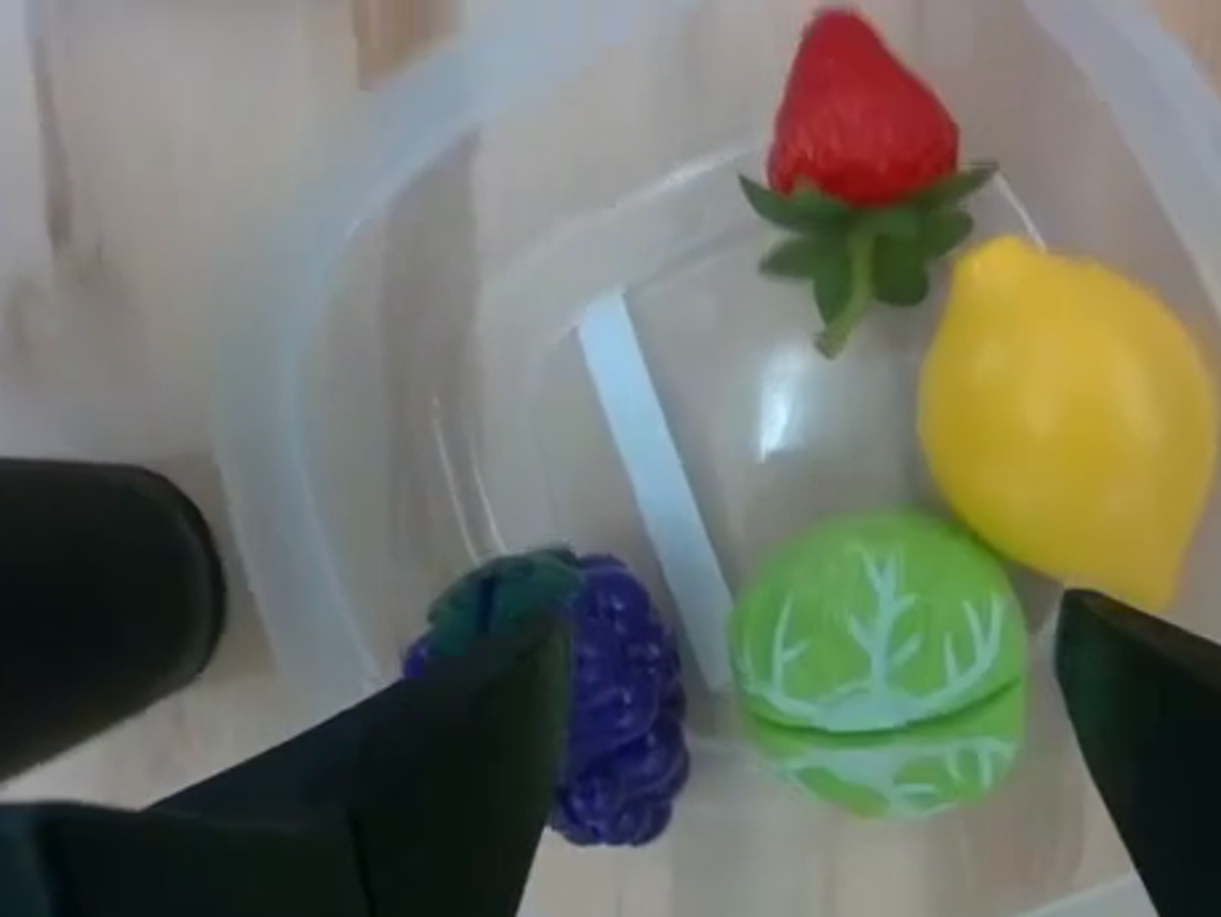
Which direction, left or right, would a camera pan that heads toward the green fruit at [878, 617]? right
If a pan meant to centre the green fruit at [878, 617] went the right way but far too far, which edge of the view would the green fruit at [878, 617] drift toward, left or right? left
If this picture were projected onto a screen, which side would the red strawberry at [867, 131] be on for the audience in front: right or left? right
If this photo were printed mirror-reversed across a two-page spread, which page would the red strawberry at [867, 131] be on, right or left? left
